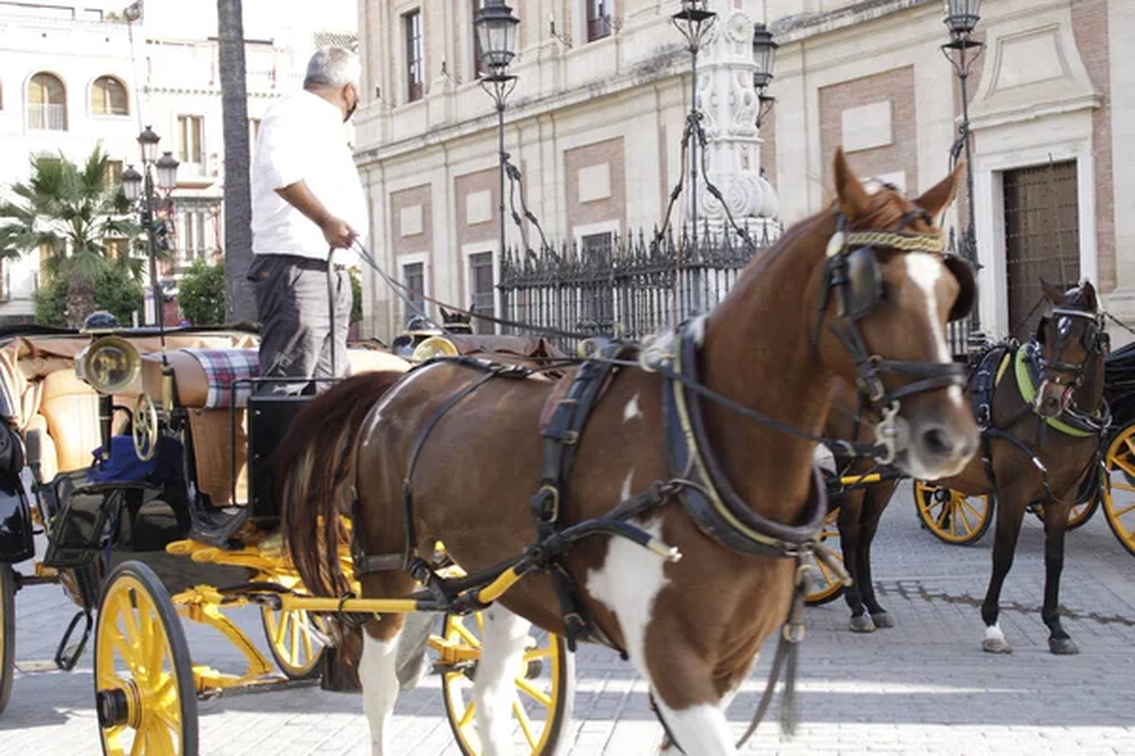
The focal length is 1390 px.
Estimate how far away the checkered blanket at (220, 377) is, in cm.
523.8
